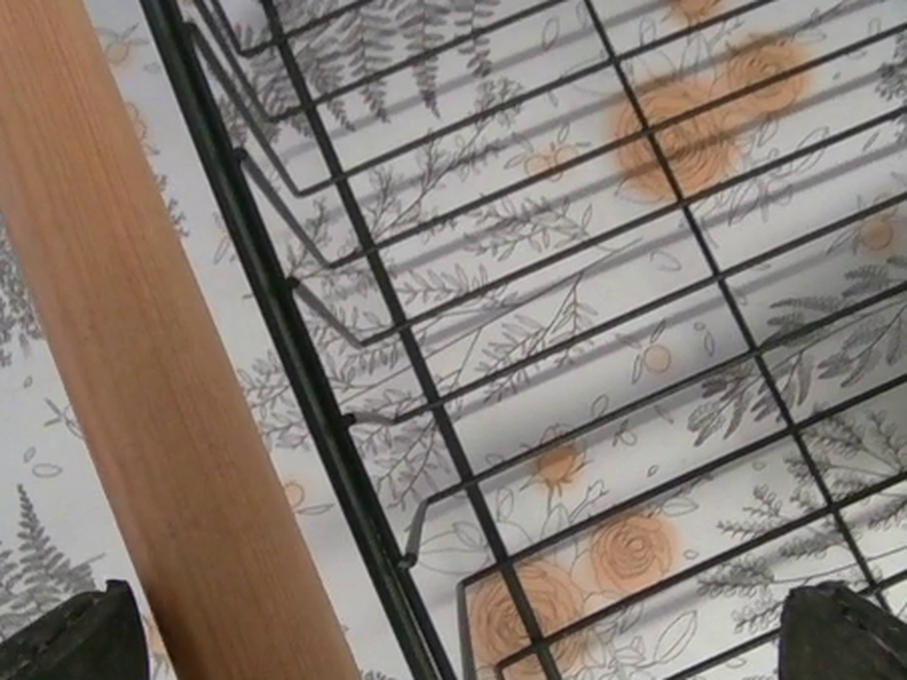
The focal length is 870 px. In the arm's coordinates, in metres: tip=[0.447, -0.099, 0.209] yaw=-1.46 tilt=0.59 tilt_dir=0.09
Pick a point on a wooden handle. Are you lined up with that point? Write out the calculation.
Wooden handle: at (129, 342)
Spot straight below the gripper: (452, 511)
Gap right in the image ≈ -0.037 m
Gap up in the image ≈ 0.031 m
Image right, in the arm's axes = (cos(yaw), sin(yaw)) = (cos(-1.46), sin(-1.46)) = (0.111, -0.994)
Image up, in the arm's axes = (-sin(yaw), cos(yaw)) = (0.994, 0.111)
Move = gap right × image right + gap up × image up = -0.037 × (0.111, -0.994) + 0.031 × (0.994, 0.111) = (0.027, 0.040) m
Target = tip + move = (0.447, -0.099) + (0.027, 0.040) = (0.474, -0.059) m
Distance to move = √(0.027² + 0.040²) = 0.048 m
Lined up (within 0.02 m)? 0.048 ≥ 0.02, so no
